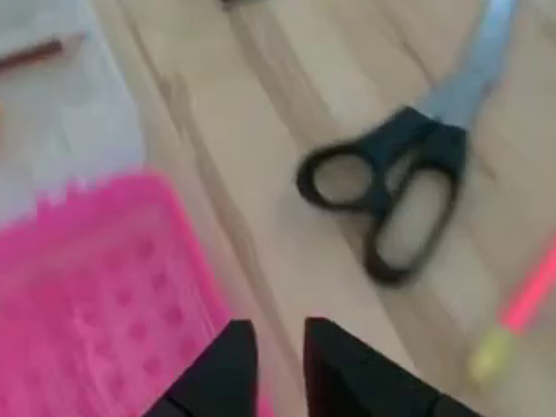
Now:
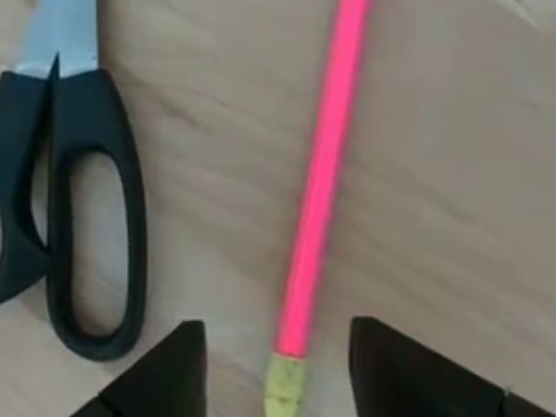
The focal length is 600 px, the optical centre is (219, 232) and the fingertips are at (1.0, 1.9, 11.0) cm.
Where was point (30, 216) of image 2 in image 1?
[385, 180]
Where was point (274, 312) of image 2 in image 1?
[502, 305]
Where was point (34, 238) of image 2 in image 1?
[382, 192]
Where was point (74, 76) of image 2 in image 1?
[450, 126]
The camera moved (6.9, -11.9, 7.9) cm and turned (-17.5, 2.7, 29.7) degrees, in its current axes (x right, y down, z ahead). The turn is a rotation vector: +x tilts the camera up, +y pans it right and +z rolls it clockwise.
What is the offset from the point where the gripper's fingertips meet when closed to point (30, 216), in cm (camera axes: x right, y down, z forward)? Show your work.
Same point in image 1: (385, 180)
Lens distortion: small
Without the rotation = (385, 180) rotated by (17.5, -2.7, -29.7) degrees = (270, -84)
Disparity in y = -84 - 216 = -300 px
Pixels from centre = -84 - 232 = -316 px
Depth = (focal length × move down - pixels from centre × move ahead) / disparity = (600 × (-11.9) - (-316) × 7.9) / (-300) = (-7140 - (-2496.4)) / (-300) = -4643.6 / (-300) = 15.5 cm
Right of the camera = (x - centre x) × depth / focal length = (30 - 219) × 15.5 / 600 = -4.9 cm
Down from the camera = (y - centre y) × depth / focal length = (216 - 232) × 15.5 / 600 = -0.4 cm
From the fingertips = (right, down, depth) - fingertips = (-4.9, -0.4, 15.5) - (1.0, 1.9, 11.0) = (-5.9, -2.3, 4.5) cm
Between the fingers? no
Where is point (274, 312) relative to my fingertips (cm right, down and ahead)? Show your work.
Same point in image 1: (502, 305)
Lens distortion: small
Without the rotation = (502, 305) rotated by (17.5, -2.7, -29.7) degrees = (433, -19)
Disparity in y = -19 - 312 = -331 px
Pixels from centre = -19 - 232 = -251 px
Depth = (focal length × move down - pixels from centre × move ahead) / disparity = (600 × (-11.9) - (-251) × 7.9) / (-331) = (-7140 - (-1982.9)) / (-331) = -5157.1 / (-331) = 15.6 cm
Right of the camera = (x - centre x) × depth / focal length = (274 - 219) × 15.6 / 600 = 1.4 cm
Down from the camera = (y - centre y) × depth / focal length = (312 - 232) × 15.6 / 600 = 2.1 cm
From the fingertips = (right, down, depth) - fingertips = (1.4, 2.1, 15.6) - (1.0, 1.9, 11.0) = (0.4, 0.2, 4.6) cm
Between the fingers? no
